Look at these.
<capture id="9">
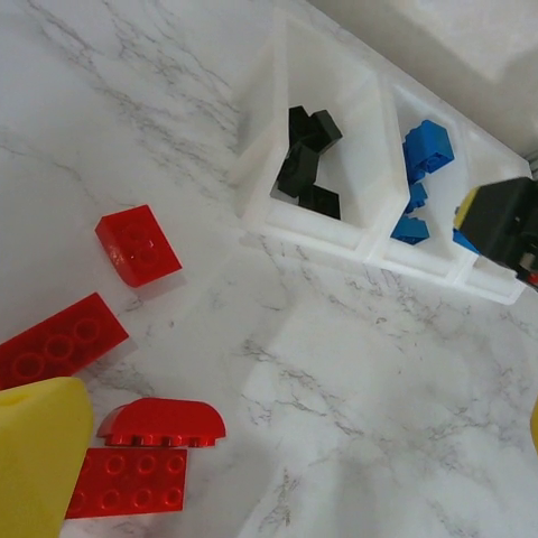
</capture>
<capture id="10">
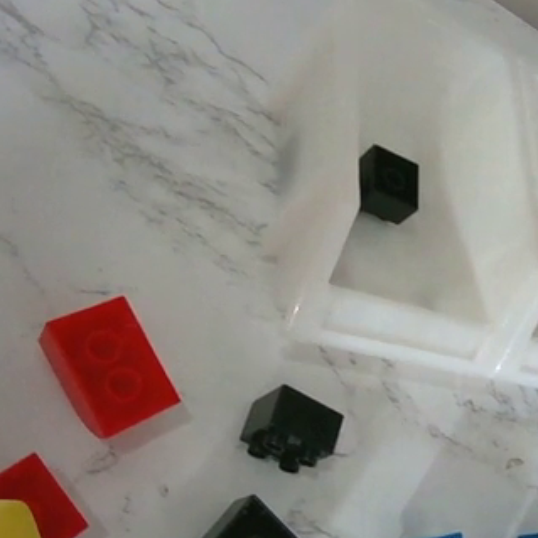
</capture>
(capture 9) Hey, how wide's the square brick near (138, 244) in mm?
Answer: It measures about 36 mm.
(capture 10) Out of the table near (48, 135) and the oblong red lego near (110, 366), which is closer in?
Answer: It's the oblong red lego.
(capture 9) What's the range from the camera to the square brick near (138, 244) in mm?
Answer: Its depth is about 272 mm.
